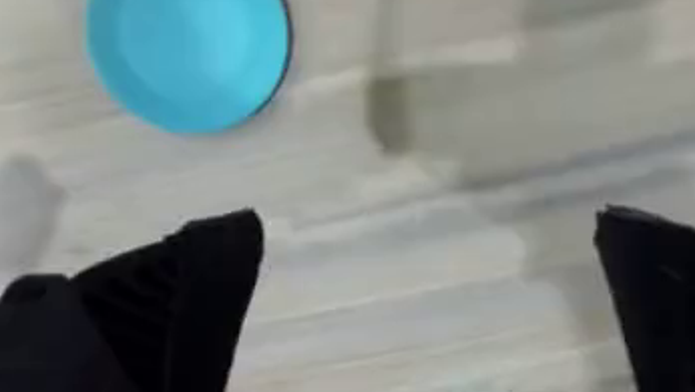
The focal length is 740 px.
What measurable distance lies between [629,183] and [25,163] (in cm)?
36.3

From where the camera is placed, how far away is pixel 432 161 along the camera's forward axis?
43.3 centimetres

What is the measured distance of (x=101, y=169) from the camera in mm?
460

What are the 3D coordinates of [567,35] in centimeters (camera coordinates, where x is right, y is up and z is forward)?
(12.5, 9.2, 40.7)

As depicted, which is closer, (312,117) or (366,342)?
(312,117)

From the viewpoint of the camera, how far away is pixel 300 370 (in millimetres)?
478

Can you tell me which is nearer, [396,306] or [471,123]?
[471,123]

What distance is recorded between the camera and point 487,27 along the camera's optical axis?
411 mm

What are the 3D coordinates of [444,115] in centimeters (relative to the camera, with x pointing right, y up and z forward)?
(5.7, 4.7, 42.6)

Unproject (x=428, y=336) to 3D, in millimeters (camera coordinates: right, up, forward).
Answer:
(52, -88, 461)

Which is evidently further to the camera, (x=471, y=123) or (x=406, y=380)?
(x=406, y=380)

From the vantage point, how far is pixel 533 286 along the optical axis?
1.459 ft

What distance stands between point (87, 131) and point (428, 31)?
0.692 feet

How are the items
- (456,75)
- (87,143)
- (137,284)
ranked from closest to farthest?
(137,284)
(456,75)
(87,143)

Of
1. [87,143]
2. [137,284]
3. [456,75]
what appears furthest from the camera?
[87,143]

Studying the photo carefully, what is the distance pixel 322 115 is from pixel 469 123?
0.086m

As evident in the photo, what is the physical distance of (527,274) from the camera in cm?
44.3

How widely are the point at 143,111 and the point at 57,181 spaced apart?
74 mm

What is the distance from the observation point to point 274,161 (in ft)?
1.461

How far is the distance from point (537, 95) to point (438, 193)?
0.082 meters

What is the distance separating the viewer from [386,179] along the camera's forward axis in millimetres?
440

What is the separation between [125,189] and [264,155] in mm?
88

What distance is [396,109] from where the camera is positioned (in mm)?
429
